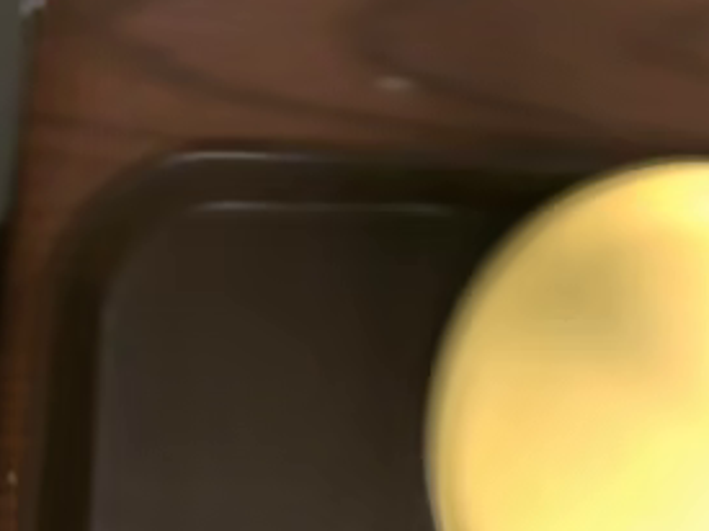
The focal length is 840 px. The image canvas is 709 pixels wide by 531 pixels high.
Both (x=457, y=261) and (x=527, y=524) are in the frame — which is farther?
(x=457, y=261)

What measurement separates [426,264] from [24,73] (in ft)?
0.462

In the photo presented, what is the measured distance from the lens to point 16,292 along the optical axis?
0.868 feet

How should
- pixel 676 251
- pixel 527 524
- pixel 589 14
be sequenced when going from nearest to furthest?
pixel 527 524 < pixel 676 251 < pixel 589 14

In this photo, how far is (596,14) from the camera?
0.989 feet

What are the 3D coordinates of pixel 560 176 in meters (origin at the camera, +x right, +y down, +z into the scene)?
(0.070, -0.030, 0.280)

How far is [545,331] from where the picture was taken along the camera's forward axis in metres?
0.258

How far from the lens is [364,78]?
0.956 feet

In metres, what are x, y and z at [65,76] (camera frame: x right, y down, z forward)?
(-0.091, -0.060, 0.290)

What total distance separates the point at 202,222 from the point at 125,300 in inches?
1.31

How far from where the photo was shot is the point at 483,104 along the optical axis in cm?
28.9

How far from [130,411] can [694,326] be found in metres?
0.176

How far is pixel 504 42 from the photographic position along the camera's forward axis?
0.297m

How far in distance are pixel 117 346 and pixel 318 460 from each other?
2.70 inches

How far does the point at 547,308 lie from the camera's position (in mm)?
260

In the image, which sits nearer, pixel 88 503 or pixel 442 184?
pixel 88 503

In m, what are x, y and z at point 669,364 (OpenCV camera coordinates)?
(0.100, 0.031, 0.255)

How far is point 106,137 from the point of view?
0.929ft

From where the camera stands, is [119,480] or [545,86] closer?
[119,480]

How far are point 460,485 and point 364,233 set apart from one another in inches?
3.38

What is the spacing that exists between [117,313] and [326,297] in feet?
0.203

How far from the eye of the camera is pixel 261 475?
0.810 feet

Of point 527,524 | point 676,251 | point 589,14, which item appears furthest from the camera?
point 589,14
